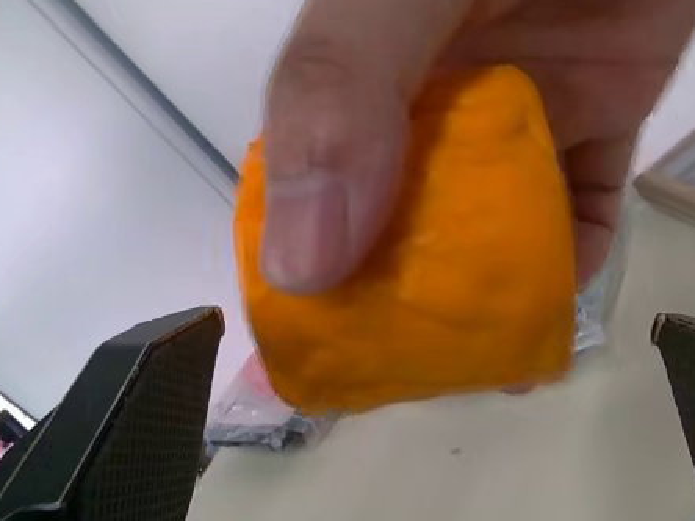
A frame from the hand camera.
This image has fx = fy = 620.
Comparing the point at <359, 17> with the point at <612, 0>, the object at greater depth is the point at <612, 0>.
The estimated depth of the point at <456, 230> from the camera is ninety-three millimetres.
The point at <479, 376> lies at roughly ninety-nine millimetres from the camera.
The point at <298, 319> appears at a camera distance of ninety-eight millimetres.
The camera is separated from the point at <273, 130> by eighty-nine millimetres.
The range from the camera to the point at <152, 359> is seventy-five millimetres.
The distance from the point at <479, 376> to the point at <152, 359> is fifty-one millimetres.
